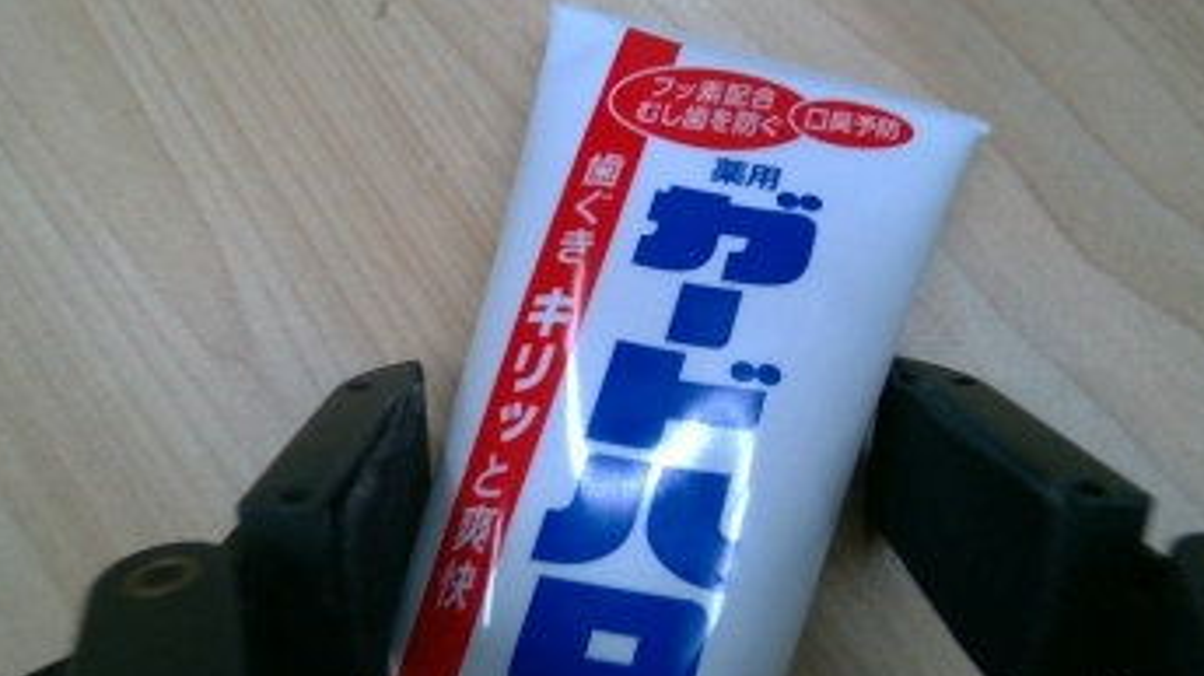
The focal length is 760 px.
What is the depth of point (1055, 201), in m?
0.113
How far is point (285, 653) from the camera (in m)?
0.065
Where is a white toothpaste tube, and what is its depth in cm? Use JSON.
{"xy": [670, 288], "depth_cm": 8.1}
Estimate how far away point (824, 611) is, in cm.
10.6
